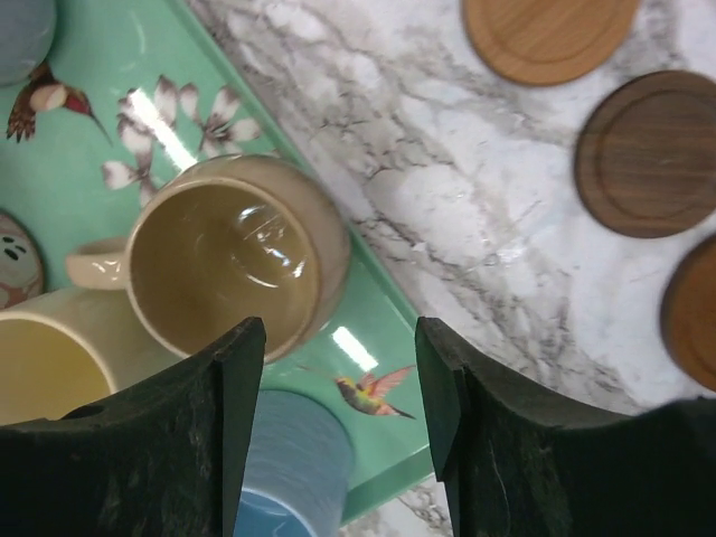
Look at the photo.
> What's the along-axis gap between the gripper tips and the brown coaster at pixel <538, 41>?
Roughly 158 mm.
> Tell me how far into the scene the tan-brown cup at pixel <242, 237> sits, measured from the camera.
Roughly 262 mm.
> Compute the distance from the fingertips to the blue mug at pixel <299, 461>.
Roughly 133 mm.
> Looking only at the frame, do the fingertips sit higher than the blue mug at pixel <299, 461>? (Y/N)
Y.
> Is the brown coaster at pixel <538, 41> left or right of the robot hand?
Right.
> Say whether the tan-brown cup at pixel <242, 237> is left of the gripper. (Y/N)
Y.
